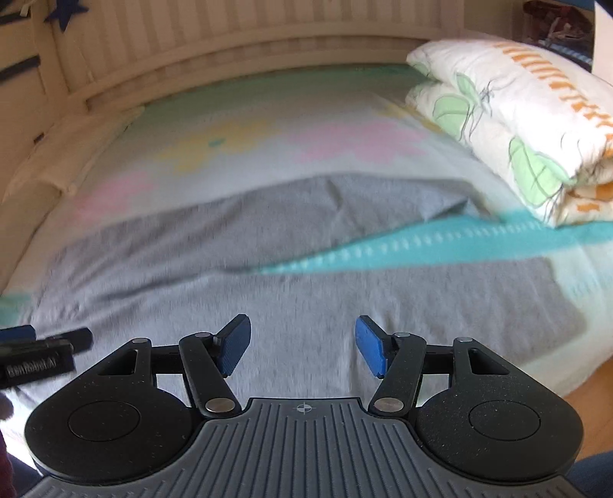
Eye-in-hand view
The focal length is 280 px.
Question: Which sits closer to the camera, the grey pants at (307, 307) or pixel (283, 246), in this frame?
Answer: the grey pants at (307, 307)

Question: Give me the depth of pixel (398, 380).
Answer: roughly 0.069 metres

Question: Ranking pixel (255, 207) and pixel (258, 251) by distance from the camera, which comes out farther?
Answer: pixel (255, 207)

